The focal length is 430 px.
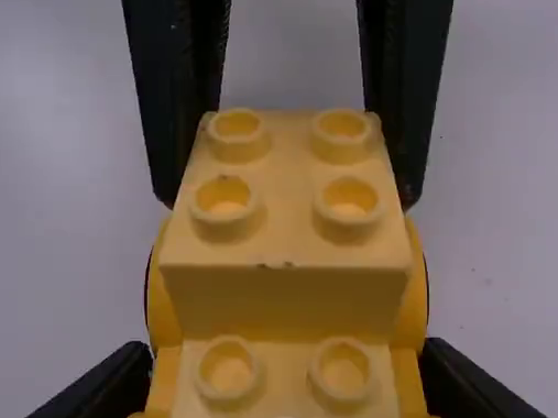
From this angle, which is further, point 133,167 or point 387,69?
point 133,167

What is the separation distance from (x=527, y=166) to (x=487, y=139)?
1.9 cm

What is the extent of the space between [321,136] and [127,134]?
124mm

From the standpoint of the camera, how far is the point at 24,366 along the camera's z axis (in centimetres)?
10.7

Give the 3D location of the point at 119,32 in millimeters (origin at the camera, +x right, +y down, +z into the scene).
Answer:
(-88, -97, 236)

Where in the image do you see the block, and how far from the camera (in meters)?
[287,185], 0.067 meters

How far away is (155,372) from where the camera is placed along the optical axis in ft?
0.246

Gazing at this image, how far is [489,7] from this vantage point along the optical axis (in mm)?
247

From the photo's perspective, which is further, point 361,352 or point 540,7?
point 540,7

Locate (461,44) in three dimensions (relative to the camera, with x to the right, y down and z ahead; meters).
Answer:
(0.093, -0.083, 0.216)

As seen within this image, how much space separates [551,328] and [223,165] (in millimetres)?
96

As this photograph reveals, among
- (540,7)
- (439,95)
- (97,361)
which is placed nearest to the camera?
(97,361)

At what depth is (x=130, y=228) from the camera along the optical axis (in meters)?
0.137

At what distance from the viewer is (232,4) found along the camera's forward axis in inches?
10.12

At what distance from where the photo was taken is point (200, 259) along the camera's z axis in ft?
0.193

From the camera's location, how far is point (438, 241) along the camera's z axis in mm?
130

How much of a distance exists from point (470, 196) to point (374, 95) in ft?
0.230

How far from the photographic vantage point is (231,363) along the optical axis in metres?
0.063
